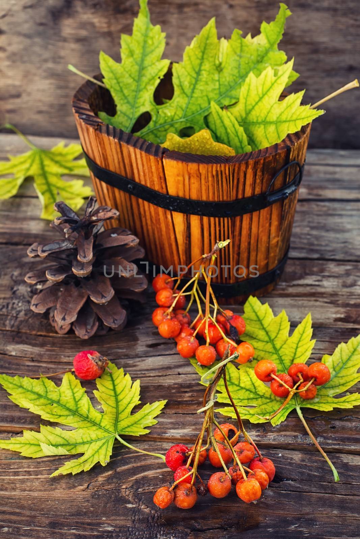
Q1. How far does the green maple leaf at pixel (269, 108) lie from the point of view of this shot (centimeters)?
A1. Maybe 42.5 cm.

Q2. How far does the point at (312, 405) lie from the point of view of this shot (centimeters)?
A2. Maybe 39.5 cm.

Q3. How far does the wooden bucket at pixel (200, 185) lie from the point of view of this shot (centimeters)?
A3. Maybe 40.8 cm.

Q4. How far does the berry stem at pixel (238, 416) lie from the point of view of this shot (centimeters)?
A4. Maybe 34.8 cm.

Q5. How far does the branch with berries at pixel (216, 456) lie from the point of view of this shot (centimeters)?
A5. Maybe 36.3 cm.

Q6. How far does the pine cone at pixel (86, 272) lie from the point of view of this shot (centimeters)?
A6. Maybe 41.9 cm.

